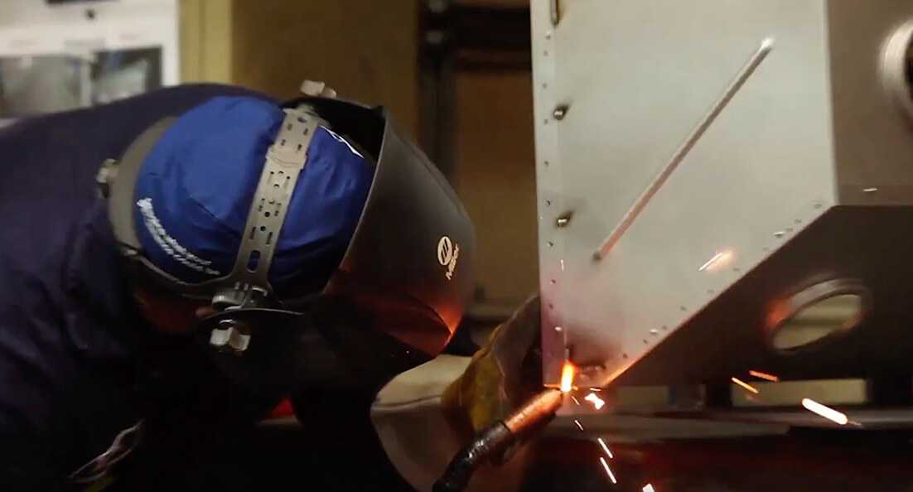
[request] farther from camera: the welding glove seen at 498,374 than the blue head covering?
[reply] yes
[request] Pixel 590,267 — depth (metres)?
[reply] 1.39 meters
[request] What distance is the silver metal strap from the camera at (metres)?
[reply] 1.25 meters
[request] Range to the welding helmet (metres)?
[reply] 1.28 meters
